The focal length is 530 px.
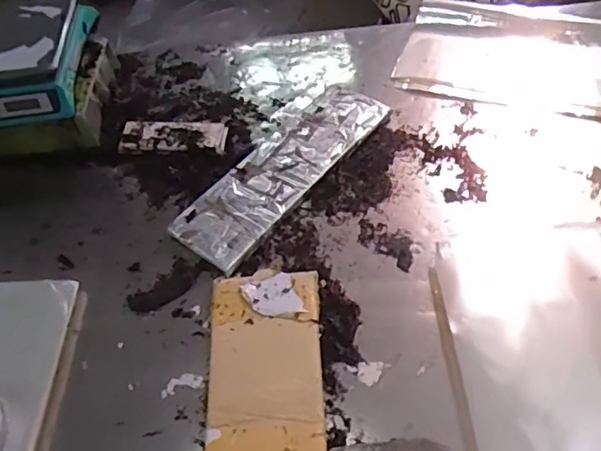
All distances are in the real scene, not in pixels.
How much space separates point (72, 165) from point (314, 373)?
63.7 centimetres

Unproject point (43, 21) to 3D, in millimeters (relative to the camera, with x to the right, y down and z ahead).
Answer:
(-463, -367, 958)

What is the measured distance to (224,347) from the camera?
2.445ft

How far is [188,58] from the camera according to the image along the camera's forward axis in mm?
1188

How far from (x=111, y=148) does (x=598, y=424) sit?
88.8 centimetres

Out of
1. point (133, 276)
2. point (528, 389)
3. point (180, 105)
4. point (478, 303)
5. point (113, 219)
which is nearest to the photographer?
point (528, 389)

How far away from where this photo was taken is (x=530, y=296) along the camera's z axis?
778 mm

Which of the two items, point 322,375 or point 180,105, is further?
point 180,105

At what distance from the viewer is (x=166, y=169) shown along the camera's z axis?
98.4 cm

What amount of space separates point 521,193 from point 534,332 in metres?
0.280

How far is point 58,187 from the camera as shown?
1007mm

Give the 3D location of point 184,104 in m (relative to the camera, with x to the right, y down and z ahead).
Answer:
(-0.240, -0.250, 1.101)

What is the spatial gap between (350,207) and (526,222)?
0.933 feet

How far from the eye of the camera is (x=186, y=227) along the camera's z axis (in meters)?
0.872

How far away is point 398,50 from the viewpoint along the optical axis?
1137 mm

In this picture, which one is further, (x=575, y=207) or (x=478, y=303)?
(x=575, y=207)

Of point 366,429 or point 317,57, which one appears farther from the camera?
point 317,57

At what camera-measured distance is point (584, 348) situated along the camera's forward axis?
67.6cm

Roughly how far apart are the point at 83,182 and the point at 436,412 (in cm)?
74.0

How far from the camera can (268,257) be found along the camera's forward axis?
2.787ft

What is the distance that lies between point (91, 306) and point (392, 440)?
0.498 metres

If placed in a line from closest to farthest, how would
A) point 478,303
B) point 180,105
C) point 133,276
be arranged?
point 478,303, point 133,276, point 180,105

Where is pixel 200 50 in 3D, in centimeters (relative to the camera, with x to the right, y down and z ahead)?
(-22.6, -39.4, 119.9)
